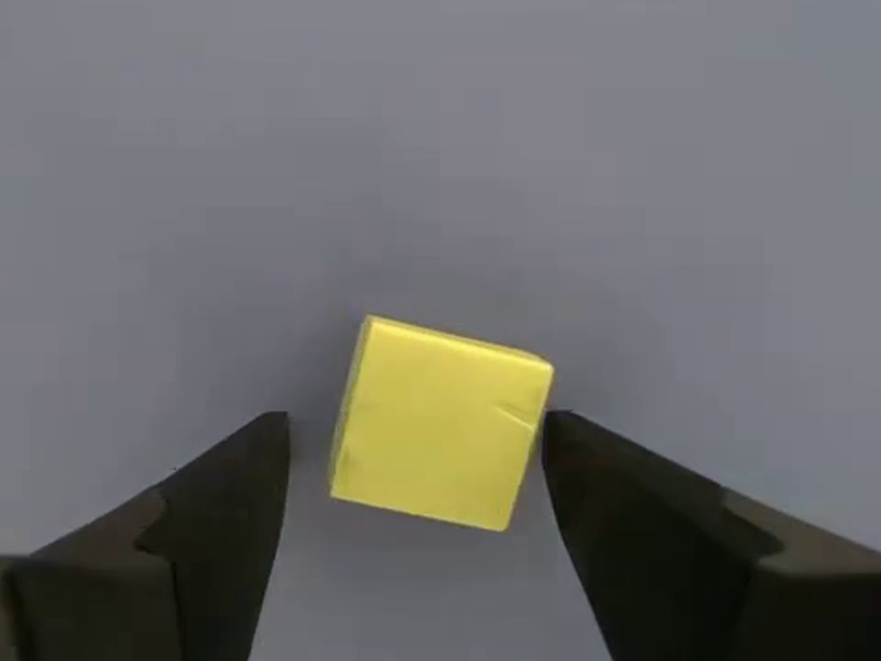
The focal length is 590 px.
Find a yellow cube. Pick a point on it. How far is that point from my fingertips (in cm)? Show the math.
Where the fingertips would meet: pixel (413, 435), depth ≈ 10.9 cm
Yellow cube: pixel (435, 423), depth ≈ 8.8 cm
Ahead = object depth - fingertip depth = 8.8 - 10.9 = -2.1 cm
Right of the fingertips ≈ 0.1 cm
Down from the fingertips ≈ -0.5 cm
Distance = sqrt(ahead^2 + right^2 + down^2) = sqrt((-2.1)^2 + 0.1^2 + (-0.5)^2) = 2.2 cm
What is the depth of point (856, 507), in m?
0.111
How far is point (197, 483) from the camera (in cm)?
7.3
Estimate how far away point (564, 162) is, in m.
0.099
